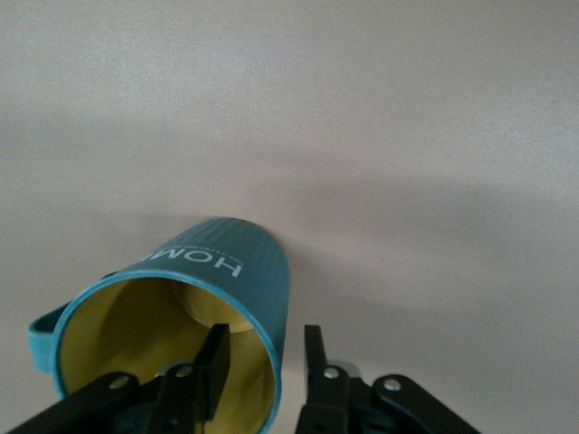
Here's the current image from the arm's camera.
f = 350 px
<question>Say the depth of the cup at column 212, row 271. (Unit: inches)</question>
<answer>4.7 in</answer>
<question>Does the camera see the surface at column 110, row 396 from a shorter distance than the surface at column 197, row 204?</question>
<answer>yes</answer>
<question>Verify: the surface at column 142, row 297 has smaller depth from the camera than the surface at column 435, row 260.</question>
<answer>yes</answer>
<question>Give the depth of the surface at column 250, row 221 relative to the camera. (Unit: inches)</question>
<answer>8.0 in</answer>
<question>How far does the surface at column 110, row 120 lie from the point of view of this shot? (Unit: inches)</question>
<answer>7.7 in</answer>
